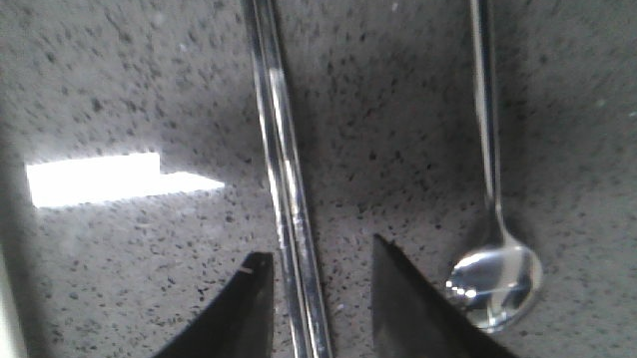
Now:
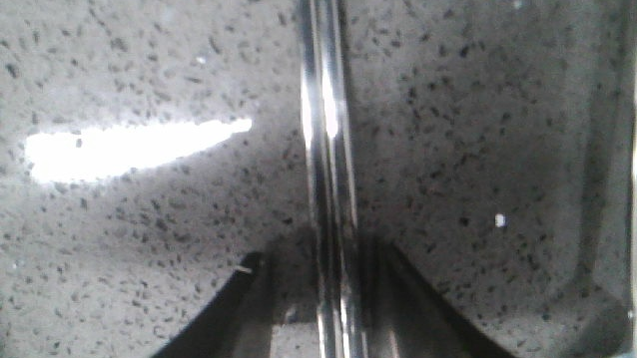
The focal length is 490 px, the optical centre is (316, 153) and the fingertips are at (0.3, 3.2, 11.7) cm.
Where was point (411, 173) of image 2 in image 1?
[333, 122]
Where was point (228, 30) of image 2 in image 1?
[201, 26]
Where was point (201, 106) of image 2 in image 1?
[183, 79]
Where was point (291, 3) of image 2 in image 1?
[242, 7]
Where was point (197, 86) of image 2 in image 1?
[180, 65]
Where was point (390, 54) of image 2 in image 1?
[313, 41]
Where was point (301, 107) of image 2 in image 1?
[253, 78]
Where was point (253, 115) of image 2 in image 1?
[220, 84]
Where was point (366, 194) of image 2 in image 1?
[303, 139]
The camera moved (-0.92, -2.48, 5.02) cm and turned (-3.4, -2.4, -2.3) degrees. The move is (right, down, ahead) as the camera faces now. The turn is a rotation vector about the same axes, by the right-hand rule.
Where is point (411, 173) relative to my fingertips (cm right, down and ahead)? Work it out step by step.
Same point in image 1: (333, 122)
Lens distortion: small
Without the rotation = (333, 122) rotated by (3.4, 2.4, 2.3) degrees = (356, 94)
Parallax in y = 94 - 173 = -79 px
Pixels from centre = 94 - 153 = -59 px
Depth = (focal length × move down - pixels from centre × move ahead) / parallax = (490 × (-2.48) - (-59) × 5.02) / (-79) = (-1215.2 - (-296.18)) / (-79) = -919.02 / (-79) = 11.6 cm
Right of the camera = (x - centre x) × depth / focal length = (411 - 316) × 11.6 / 490 = 2.2 cm
Down from the camera = (y - centre y) × depth / focal length = (173 - 153) × 11.6 / 490 = 0.5 cm
Offset = (right, down, depth) - fingertips = (2.2, 0.5, 11.6) - (0.3, 3.2, 11.7) = (1.9, -2.7, -0.1) cm
Between the fingers? no
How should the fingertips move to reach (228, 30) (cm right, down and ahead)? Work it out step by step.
Same point in image 1: (201, 26)
Lens distortion: small
Without the rotation = (201, 26) rotated by (3.4, 2.4, 2.3) degrees = (226, -8)
Parallax in y = -8 - 30 = -38 px
Pixels from centre = -8 - 153 = -161 px
Depth = (focal length × move down - pixels from centre × move ahead) / parallax = (490 × (-2.48) - (-161) × 5.02) / (-38) = (-1215.2 - (-808.22)) / (-38) = -406.98 / (-38) = 10.7 cm
Right of the camera = (x - centre x) × depth / focal length = (228 - 316) × 10.7 / 490 = -1.9 cm
Down from the camera = (y - centre y) × depth / focal length = (30 - 153) × 10.7 / 490 = -2.7 cm
Offset = (right, down, depth) - fingertips = (-1.9, -2.7, 10.7) - (0.3, 3.2, 11.7) = (-2.2, -5.9, -1.0) cm
Between the fingers? no
